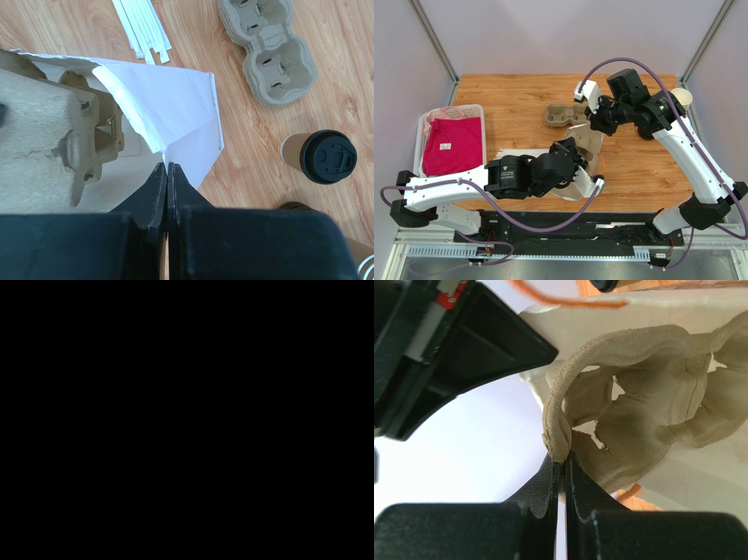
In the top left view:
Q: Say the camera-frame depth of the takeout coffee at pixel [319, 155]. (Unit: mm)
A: Approximately 407 millimeters
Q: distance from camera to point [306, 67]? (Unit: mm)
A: Approximately 426 millimeters
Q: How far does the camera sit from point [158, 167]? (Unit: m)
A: Approximately 0.132 meters
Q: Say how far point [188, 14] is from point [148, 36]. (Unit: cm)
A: Approximately 8.3 centimeters
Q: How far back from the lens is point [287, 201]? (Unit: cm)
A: Approximately 51.9 centimeters
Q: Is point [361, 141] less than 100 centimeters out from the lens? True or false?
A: True
